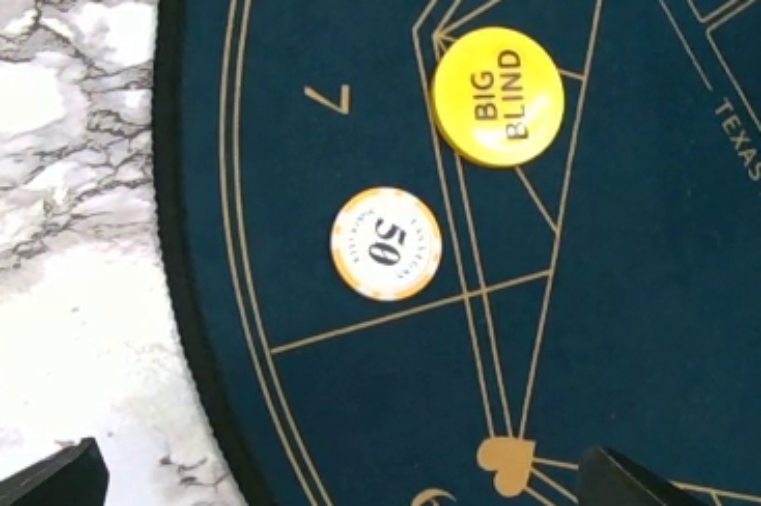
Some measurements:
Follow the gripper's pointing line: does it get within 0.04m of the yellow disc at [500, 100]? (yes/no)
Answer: no
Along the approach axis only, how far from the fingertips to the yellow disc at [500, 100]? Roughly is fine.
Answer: In the gripper's forward direction, the gap from the tips to the yellow disc at [500, 100] measures 0.18m.
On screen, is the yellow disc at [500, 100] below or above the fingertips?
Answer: In the image, the yellow disc at [500, 100] is above the fingertips.
